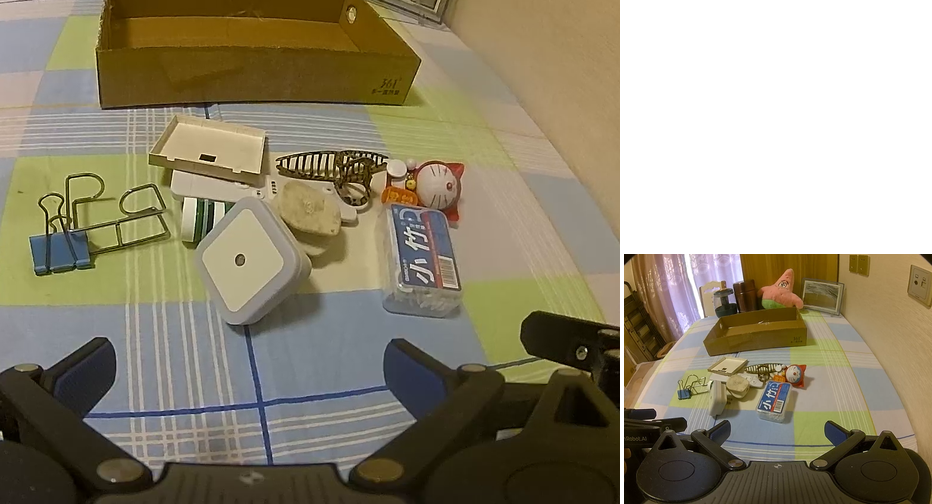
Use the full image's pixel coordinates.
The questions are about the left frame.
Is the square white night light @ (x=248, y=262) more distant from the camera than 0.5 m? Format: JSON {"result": false}
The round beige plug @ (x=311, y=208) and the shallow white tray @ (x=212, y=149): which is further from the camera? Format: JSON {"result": "shallow white tray"}
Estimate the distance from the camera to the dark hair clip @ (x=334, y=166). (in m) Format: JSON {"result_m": 0.384}
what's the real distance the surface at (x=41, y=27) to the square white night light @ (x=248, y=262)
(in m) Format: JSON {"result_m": 0.455}
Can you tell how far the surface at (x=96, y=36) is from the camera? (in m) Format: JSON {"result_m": 0.448}
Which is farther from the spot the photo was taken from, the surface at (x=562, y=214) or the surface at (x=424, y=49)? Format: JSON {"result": "surface at (x=424, y=49)"}
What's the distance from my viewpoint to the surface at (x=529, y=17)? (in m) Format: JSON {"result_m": 0.539}
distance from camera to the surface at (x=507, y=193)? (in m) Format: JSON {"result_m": 0.443}
